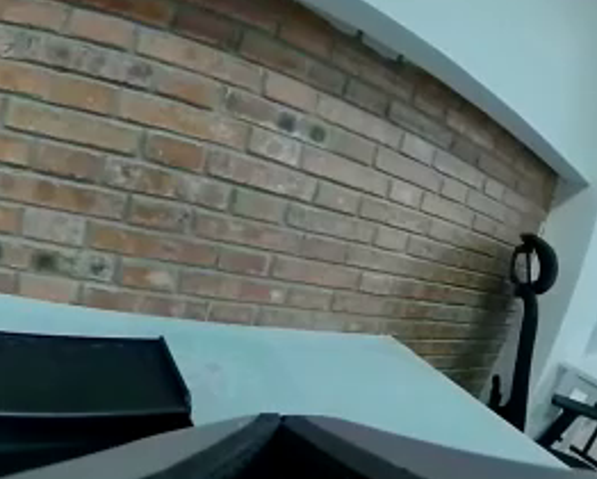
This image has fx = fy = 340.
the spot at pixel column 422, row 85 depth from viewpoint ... 0.773 m.
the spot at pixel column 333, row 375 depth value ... 0.634 m.
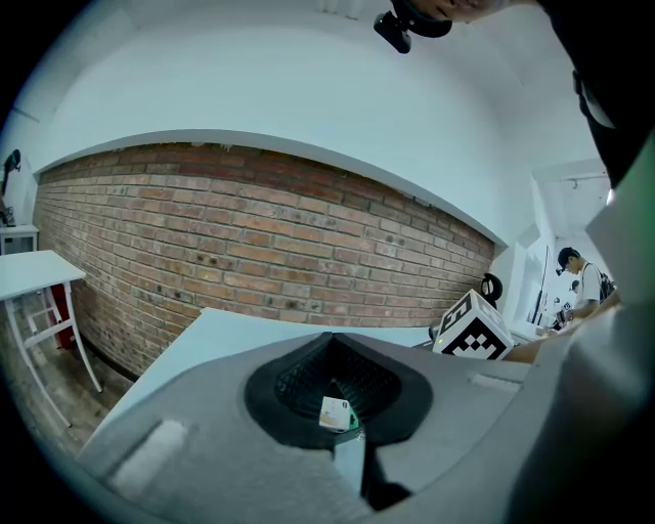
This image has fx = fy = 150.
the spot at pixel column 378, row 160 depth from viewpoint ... 0.484 m.
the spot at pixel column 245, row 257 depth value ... 0.543 m.
